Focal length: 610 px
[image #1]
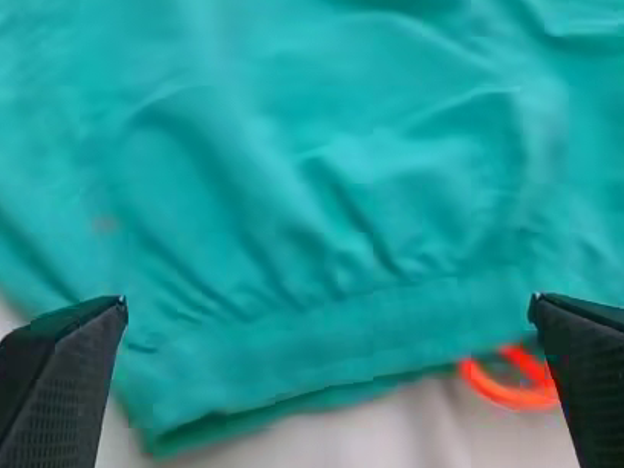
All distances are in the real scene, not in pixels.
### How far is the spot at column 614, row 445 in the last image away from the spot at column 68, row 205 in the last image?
Roughly 14.6 cm in a straight line.

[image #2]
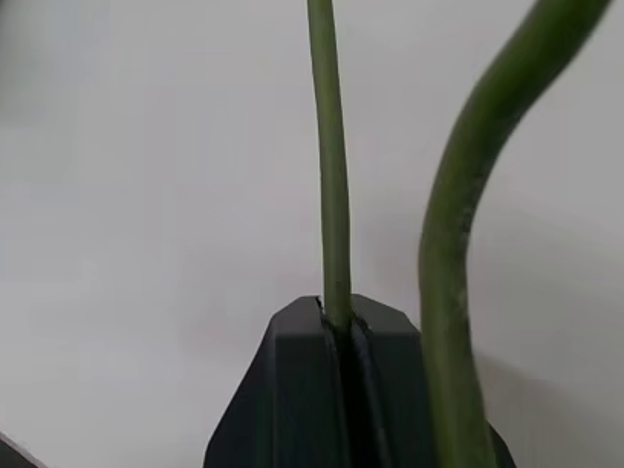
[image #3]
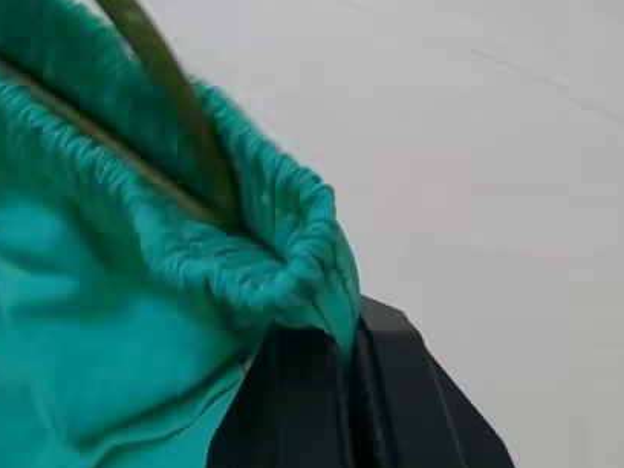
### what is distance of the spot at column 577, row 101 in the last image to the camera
Roughly 29.3 cm.

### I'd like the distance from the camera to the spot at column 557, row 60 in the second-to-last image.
About 5.6 cm.

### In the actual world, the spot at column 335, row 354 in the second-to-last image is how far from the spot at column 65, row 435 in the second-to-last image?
Around 8.9 cm.

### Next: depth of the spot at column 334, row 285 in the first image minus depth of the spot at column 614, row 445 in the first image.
Something like 9.2 cm.

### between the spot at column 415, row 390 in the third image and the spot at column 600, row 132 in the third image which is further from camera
The more distant is the spot at column 600, row 132 in the third image.

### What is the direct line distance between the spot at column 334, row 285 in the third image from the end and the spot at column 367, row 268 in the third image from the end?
1.2 cm

